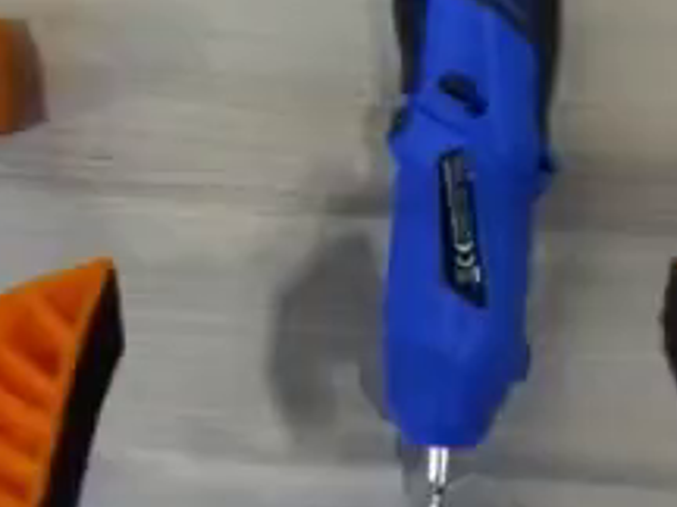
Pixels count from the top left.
Find the distance between the spot at (164, 142) and the camera. I need it in centimeters. Round it. Return JSON.
Answer: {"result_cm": 41}
Find the distance between the spot at (61, 129) and the camera. I need it in centimeters. Round it. Return JSON.
Answer: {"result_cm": 41}
Find the distance between the spot at (396, 455) and the camera. I need it in centimeters. Round it. Return JSON.
Answer: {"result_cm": 40}
Find the distance between the spot at (427, 145) and the camera. I need it in centimeters. Round it. Return JSON.
Answer: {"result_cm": 36}
Find the distance between the spot at (330, 336) and the camera. I need it in centimeters. Round it. Return JSON.
Answer: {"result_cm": 41}
